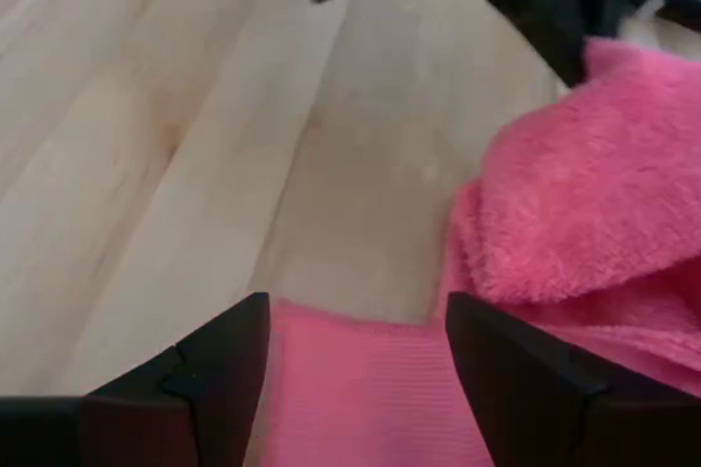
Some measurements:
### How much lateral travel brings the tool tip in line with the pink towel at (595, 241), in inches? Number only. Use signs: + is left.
-3.1

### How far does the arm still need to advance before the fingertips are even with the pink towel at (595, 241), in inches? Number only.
1.4

